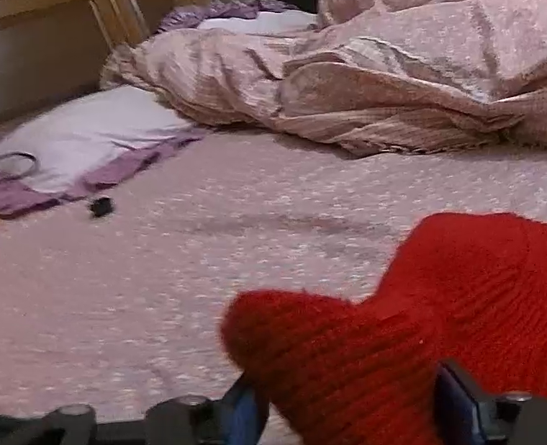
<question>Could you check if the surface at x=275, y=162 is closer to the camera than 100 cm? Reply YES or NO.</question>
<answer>YES</answer>
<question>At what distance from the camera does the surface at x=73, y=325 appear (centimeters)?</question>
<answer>40.0 cm</answer>
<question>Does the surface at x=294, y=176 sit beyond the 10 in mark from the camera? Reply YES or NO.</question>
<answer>YES</answer>
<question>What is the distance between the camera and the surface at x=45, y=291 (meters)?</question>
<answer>0.461 m</answer>
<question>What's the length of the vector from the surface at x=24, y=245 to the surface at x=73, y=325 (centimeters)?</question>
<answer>22.1 cm</answer>
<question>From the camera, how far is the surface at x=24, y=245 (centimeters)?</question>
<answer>57.2 cm</answer>
